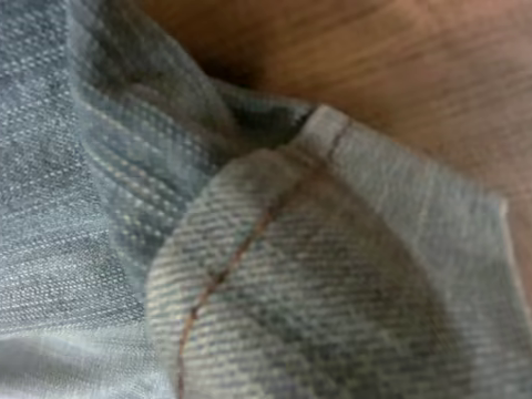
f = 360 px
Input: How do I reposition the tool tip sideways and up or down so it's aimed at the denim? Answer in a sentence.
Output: For a straight-on approach to the denim, shift the end effector 0.029 meters left and 0.047 meters up.
